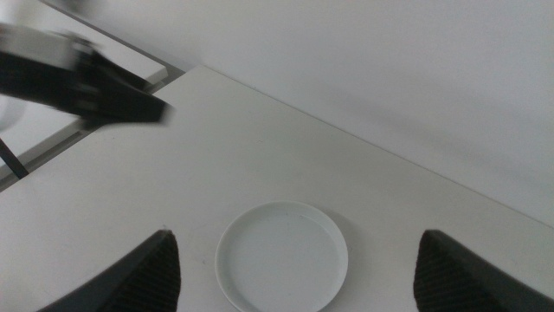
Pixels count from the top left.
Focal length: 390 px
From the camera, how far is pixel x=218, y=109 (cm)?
Depth: 84.2 centimeters.
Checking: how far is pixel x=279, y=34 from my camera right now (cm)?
Looks like 72.2 centimeters.
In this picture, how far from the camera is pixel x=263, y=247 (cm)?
It's about 58.7 centimeters away.
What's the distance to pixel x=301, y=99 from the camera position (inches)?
It's about 31.3 inches away.
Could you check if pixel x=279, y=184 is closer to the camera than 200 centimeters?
yep
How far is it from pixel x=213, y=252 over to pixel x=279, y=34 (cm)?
About 40.6 centimeters, straight-line.
